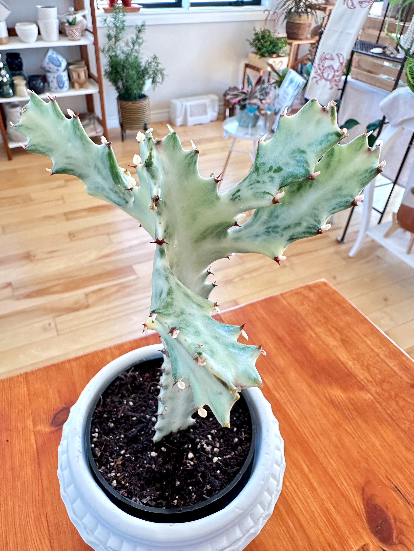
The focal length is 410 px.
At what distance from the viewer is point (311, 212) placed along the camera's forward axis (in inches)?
15.3

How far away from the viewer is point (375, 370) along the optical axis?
75 cm

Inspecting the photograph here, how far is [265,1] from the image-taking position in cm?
334

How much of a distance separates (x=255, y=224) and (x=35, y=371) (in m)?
0.52

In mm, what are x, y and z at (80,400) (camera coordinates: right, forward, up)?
(-170, 546, -169)

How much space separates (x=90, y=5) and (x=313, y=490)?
2780mm

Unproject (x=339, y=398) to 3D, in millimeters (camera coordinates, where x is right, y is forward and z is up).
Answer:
(231, 705, -214)

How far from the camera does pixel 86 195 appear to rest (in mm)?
2340

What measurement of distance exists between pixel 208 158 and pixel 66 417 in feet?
7.72

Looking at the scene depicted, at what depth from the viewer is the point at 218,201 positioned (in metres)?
0.39

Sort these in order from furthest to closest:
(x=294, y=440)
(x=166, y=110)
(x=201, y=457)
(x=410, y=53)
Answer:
(x=166, y=110) > (x=410, y=53) > (x=294, y=440) > (x=201, y=457)

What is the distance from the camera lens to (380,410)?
27.1 inches

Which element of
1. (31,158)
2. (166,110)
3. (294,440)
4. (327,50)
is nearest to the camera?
(294,440)

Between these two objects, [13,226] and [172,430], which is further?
[13,226]

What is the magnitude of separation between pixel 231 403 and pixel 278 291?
1516 mm

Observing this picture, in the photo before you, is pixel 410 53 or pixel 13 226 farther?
pixel 13 226

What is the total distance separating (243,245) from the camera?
425 millimetres

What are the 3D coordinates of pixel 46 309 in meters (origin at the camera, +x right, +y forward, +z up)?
(-0.64, 1.61, -0.14)

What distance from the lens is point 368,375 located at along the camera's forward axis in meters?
0.74

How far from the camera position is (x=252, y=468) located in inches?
20.2

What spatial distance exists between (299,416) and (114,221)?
167 cm

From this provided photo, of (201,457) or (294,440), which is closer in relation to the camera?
(201,457)

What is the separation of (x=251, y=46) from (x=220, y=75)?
0.34 metres
